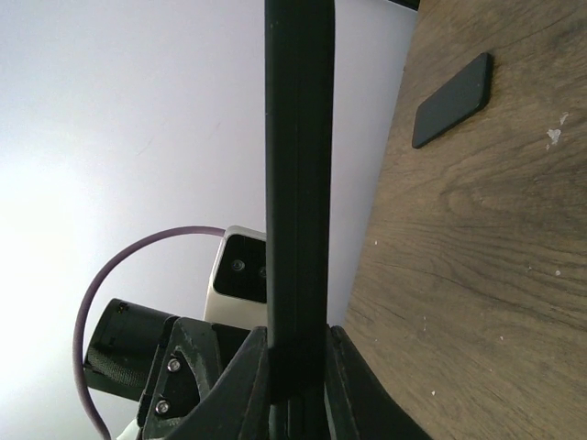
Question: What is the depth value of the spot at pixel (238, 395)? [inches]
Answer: 2.4 inches

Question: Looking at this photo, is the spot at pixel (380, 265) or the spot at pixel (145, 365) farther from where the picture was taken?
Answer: the spot at pixel (380, 265)

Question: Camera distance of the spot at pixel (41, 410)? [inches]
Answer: 24.5 inches

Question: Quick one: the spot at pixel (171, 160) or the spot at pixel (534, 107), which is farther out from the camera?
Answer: the spot at pixel (171, 160)

